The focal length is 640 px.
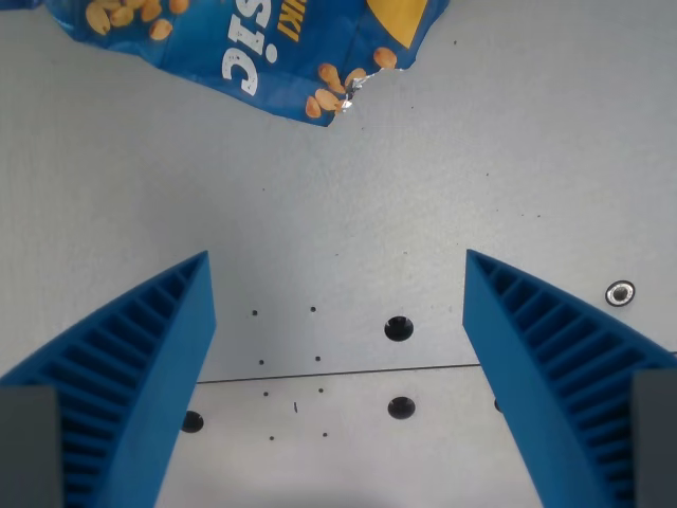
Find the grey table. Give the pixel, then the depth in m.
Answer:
(423, 169), 0.354 m

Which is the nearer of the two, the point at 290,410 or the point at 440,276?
the point at 440,276

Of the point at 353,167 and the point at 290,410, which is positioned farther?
the point at 290,410

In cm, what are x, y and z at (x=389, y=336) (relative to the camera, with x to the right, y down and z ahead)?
(3.0, 4.7, 39.9)

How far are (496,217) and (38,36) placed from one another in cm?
25.9

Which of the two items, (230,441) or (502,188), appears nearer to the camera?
(502,188)

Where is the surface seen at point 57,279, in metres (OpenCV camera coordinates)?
(-0.167, 0.011, 0.379)

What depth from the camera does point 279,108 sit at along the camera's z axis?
0.316m

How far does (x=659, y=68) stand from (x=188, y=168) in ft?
0.830

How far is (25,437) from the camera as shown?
0.088 metres

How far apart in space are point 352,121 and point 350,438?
0.215m

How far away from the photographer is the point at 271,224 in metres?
0.367

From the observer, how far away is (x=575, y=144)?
348 millimetres

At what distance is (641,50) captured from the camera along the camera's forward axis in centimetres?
32.8

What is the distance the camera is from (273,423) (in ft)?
1.398

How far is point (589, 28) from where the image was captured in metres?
0.323

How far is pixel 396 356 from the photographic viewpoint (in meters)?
0.405

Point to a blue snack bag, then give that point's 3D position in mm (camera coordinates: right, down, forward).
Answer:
(243, 48), at (-47, -102, 309)

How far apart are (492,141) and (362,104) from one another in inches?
2.89
